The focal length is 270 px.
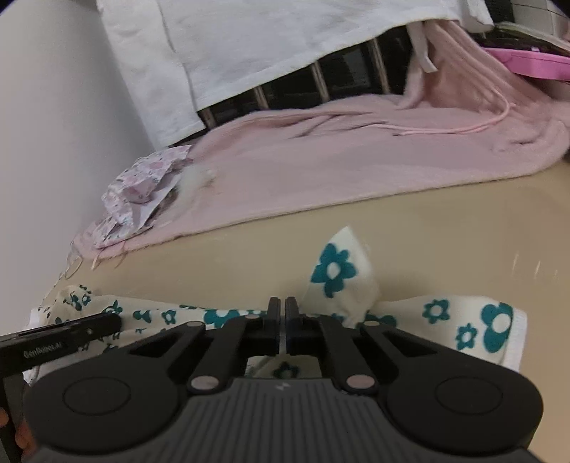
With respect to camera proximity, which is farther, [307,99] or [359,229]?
[307,99]

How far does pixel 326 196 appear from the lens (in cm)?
26.9

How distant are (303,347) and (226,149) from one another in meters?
0.441

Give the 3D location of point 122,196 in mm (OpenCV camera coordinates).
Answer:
(-223, -65, 310)

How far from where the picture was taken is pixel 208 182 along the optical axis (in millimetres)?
360

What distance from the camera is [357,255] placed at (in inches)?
4.98

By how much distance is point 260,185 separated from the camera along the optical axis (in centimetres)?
32.8

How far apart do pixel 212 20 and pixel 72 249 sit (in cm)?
53.5

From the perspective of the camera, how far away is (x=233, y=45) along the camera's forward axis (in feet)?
1.282

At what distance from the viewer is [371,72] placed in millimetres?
447

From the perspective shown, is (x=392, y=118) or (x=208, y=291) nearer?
(x=208, y=291)

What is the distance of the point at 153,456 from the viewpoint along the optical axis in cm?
3.0

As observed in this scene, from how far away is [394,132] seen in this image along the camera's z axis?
0.356 metres

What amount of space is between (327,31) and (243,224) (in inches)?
14.16

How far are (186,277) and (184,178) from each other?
0.596ft

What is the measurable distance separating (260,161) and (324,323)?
0.327 meters

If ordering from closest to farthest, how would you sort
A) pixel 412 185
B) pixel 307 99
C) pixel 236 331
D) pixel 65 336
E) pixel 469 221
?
pixel 236 331
pixel 65 336
pixel 469 221
pixel 412 185
pixel 307 99

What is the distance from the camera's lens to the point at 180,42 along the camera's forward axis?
38.3cm

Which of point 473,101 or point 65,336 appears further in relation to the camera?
point 473,101

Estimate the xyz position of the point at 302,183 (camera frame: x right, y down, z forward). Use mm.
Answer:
(19, -72, 305)

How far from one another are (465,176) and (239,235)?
24.4 cm

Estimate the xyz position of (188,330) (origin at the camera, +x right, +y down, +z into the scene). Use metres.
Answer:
(-0.033, 0.028, 0.082)

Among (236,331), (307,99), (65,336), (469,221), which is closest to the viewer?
(236,331)
